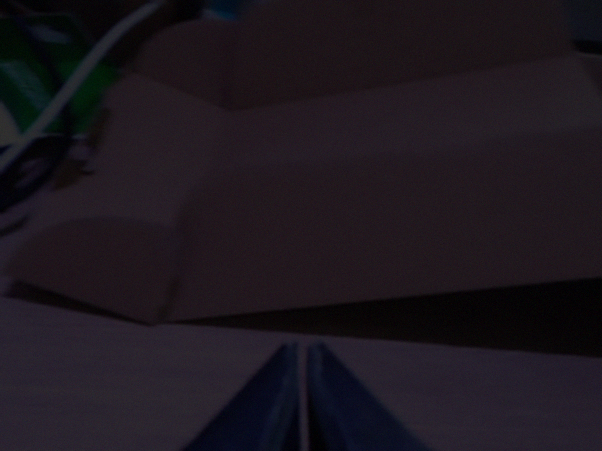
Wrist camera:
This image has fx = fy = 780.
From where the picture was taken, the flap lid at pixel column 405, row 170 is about 27.4 cm away.
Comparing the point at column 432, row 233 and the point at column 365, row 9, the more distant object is the point at column 365, row 9.
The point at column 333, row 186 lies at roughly 27.9 cm from the camera.
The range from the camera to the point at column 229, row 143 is 43.4 cm.
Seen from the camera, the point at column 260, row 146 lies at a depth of 41.7 cm.
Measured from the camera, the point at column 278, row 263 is 29.5 cm away.
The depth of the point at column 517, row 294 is 36.2 cm.
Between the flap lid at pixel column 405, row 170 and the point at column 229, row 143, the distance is 17.9 cm.
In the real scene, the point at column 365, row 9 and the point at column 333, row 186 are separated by 18.2 cm, point to point.
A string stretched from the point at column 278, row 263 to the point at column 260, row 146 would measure 13.5 cm.
